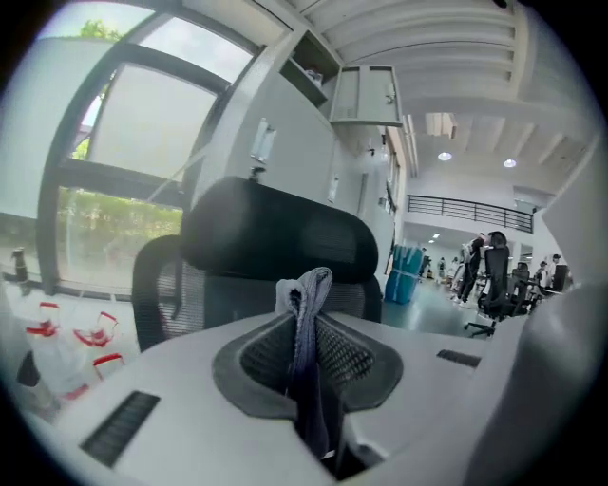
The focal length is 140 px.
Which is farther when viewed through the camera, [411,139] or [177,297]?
[411,139]

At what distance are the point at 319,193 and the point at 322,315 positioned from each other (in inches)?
16.73

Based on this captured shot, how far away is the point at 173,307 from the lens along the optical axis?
184 mm

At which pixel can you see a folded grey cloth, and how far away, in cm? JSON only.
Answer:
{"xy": [309, 289], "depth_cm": 10.0}

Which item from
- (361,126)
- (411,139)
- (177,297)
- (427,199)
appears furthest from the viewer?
(427,199)

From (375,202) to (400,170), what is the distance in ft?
20.60

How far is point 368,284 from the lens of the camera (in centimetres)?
37.2

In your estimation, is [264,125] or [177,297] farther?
[264,125]

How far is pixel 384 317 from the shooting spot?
1458mm

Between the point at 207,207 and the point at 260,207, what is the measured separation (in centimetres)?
8.7

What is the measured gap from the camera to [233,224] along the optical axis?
204mm

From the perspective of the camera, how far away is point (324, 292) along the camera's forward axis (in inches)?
4.05

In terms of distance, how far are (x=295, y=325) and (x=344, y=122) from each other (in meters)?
0.61

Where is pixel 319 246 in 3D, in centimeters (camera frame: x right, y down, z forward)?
(3.4, 1.2, 27.9)

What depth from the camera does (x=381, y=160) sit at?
2.981 feet

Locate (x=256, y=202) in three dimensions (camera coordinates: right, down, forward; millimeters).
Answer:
(-77, -65, 236)

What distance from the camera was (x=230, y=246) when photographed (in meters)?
0.20

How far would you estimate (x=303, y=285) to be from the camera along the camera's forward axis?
0.10 meters
